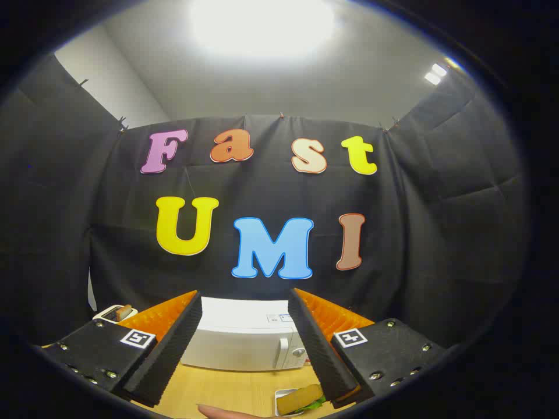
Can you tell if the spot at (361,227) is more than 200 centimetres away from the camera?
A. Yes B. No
B
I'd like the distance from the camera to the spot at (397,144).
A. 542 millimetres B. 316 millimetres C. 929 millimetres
C
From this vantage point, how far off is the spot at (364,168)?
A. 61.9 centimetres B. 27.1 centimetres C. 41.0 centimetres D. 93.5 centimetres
D
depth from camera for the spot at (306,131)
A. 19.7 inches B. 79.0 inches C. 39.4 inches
C
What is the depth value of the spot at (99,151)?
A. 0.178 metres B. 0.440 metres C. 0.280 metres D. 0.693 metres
D
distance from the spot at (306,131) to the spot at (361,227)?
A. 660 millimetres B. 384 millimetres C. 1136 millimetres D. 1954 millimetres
A
